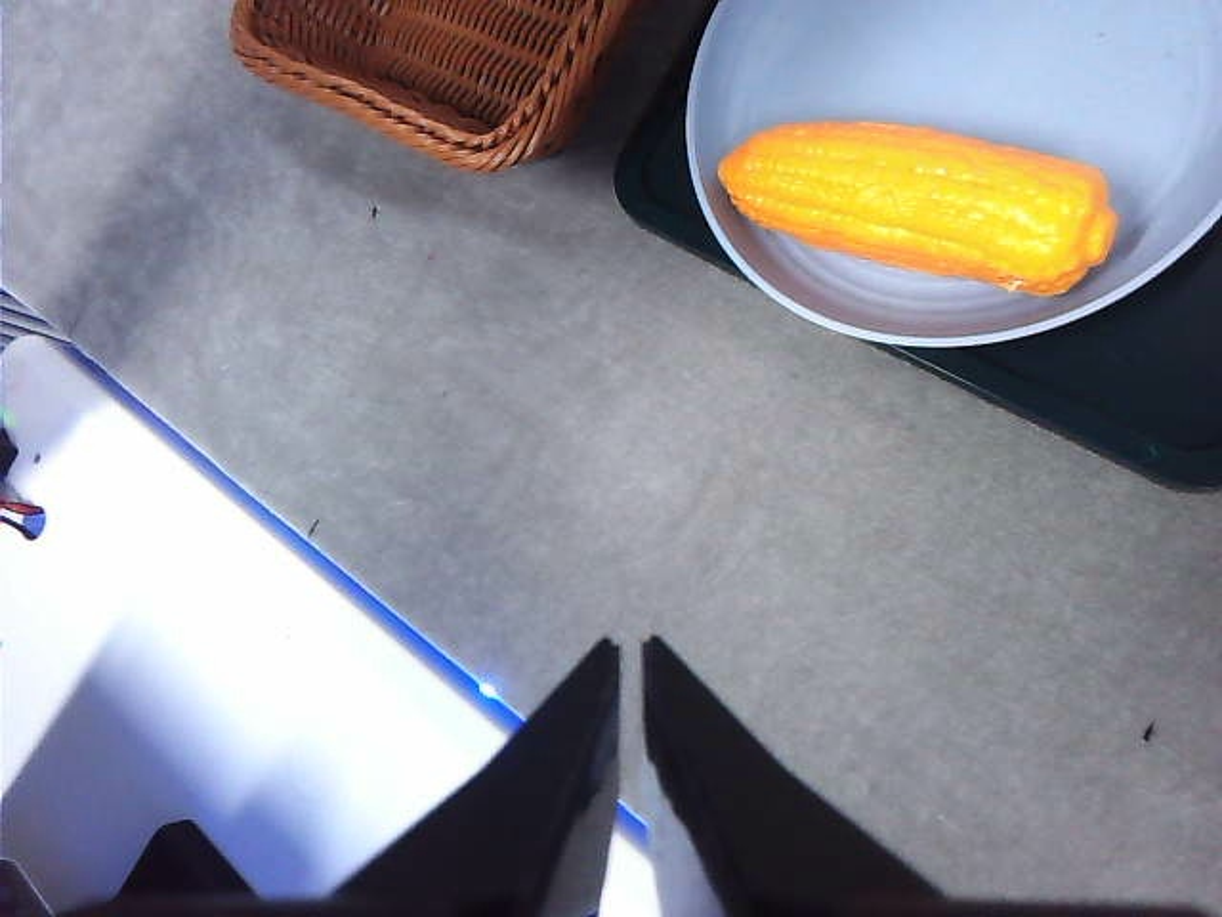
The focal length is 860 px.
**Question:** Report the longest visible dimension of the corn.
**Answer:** About 13.5 centimetres

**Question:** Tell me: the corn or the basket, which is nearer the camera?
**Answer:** The corn

